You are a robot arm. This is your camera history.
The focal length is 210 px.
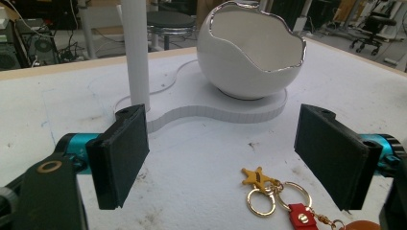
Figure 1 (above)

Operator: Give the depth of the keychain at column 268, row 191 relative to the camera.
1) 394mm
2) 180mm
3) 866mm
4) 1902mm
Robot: 2) 180mm
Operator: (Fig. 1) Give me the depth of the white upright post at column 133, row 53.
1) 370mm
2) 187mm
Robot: 2) 187mm
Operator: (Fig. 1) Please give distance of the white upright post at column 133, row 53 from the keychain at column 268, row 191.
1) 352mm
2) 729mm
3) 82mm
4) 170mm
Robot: 4) 170mm
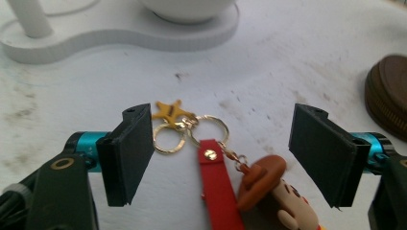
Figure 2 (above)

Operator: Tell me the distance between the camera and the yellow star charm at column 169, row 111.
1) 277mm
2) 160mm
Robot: 2) 160mm
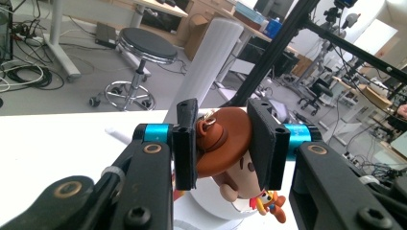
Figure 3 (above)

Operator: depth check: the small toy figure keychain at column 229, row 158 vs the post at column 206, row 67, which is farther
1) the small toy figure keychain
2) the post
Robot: 2) the post
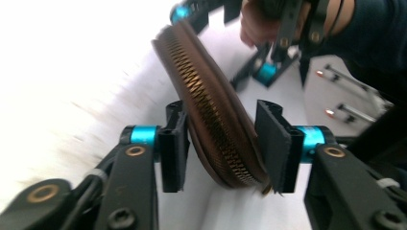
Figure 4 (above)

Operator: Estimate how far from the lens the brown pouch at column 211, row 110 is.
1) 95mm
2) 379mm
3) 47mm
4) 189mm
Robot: 1) 95mm
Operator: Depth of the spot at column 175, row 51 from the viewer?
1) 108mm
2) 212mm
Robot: 1) 108mm
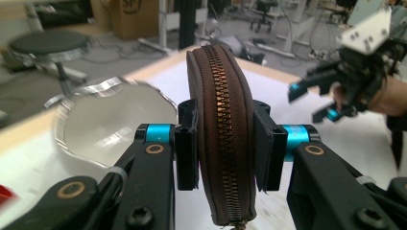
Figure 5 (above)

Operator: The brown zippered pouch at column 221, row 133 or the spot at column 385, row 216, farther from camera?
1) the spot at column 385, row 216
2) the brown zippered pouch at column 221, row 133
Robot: 2) the brown zippered pouch at column 221, row 133
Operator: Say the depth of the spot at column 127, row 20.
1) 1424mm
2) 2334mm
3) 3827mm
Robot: 2) 2334mm
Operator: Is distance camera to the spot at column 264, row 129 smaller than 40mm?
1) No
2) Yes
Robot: 1) No
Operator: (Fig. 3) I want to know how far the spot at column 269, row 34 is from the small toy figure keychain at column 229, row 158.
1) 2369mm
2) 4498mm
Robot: 1) 2369mm
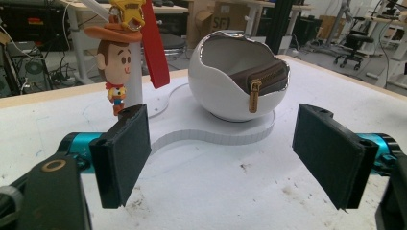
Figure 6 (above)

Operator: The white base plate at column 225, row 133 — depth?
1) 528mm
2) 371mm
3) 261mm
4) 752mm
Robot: 3) 261mm
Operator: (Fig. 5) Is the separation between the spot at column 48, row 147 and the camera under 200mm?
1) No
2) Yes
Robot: 1) No
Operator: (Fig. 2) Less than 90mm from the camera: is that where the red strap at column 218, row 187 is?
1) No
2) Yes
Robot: 1) No
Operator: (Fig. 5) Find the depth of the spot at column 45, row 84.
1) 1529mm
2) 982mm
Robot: 1) 1529mm
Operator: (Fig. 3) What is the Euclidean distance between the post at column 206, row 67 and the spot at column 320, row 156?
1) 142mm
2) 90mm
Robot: 2) 90mm
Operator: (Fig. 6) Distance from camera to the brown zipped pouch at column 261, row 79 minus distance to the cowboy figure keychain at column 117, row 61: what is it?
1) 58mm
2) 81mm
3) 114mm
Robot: 2) 81mm
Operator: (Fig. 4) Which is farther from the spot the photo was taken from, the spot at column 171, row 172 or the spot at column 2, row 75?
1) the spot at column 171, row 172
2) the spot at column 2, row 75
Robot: 2) the spot at column 2, row 75
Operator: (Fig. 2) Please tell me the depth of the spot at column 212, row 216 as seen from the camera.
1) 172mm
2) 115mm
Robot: 2) 115mm
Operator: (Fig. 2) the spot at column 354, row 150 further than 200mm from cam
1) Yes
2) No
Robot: 2) No
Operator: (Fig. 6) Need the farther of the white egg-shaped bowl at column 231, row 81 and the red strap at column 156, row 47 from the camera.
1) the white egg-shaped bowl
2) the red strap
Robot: 1) the white egg-shaped bowl
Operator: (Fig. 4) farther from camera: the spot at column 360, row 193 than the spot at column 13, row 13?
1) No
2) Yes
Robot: 1) No
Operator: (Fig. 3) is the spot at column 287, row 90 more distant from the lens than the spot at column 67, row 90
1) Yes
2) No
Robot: 1) Yes
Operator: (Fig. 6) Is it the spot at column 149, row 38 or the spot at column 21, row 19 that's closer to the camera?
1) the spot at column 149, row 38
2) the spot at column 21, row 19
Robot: 1) the spot at column 149, row 38
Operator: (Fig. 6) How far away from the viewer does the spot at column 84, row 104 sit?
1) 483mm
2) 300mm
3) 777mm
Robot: 2) 300mm
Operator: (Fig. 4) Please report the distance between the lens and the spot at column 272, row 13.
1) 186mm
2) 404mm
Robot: 1) 186mm
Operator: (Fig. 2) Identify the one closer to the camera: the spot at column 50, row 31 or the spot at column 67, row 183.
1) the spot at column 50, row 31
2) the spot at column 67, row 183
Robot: 2) the spot at column 67, row 183
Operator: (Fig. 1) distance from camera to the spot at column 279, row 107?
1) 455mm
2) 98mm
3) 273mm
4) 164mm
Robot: 3) 273mm
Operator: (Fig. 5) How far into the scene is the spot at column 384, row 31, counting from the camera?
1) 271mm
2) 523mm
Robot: 1) 271mm
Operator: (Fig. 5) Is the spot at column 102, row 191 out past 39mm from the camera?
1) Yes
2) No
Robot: 1) Yes
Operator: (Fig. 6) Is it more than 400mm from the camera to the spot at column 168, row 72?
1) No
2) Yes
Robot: 1) No
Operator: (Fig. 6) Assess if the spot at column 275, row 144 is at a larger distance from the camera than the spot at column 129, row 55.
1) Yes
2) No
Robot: 1) Yes
